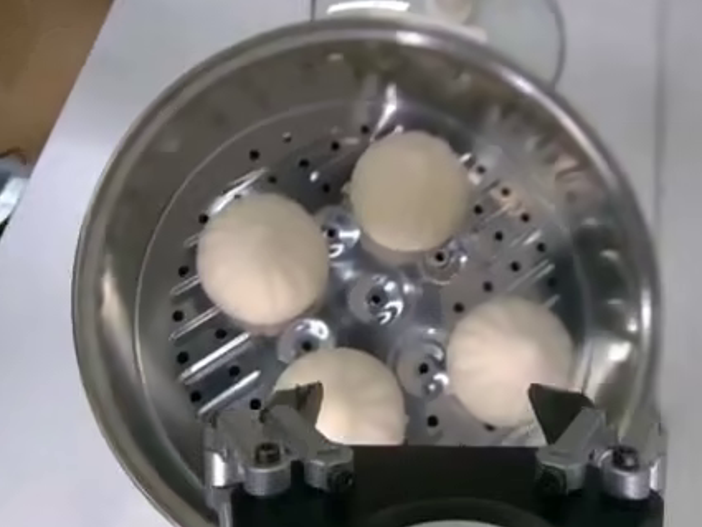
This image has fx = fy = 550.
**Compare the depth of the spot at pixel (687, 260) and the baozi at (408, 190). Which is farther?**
spot at pixel (687, 260)

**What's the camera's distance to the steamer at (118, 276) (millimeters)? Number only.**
300

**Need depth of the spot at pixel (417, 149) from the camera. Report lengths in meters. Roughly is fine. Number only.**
0.34

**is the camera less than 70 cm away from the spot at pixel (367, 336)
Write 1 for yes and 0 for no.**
1

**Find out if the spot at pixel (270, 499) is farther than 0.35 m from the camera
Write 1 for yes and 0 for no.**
0

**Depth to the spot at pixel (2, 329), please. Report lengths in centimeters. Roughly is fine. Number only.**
47

